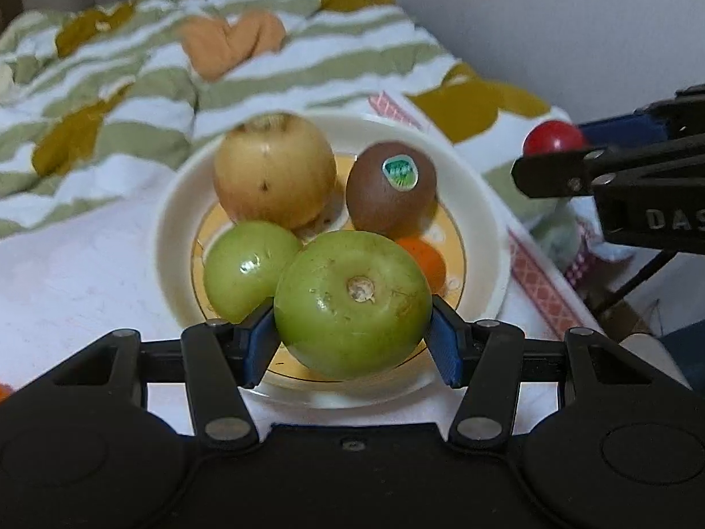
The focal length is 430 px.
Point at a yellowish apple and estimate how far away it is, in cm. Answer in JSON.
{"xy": [274, 171], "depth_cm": 22.3}
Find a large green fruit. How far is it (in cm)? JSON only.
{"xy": [353, 306], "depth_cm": 12.2}
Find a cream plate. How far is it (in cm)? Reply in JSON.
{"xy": [170, 211], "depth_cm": 23.5}
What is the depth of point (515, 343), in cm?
9.5
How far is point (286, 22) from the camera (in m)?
0.810
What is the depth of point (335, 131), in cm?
29.6
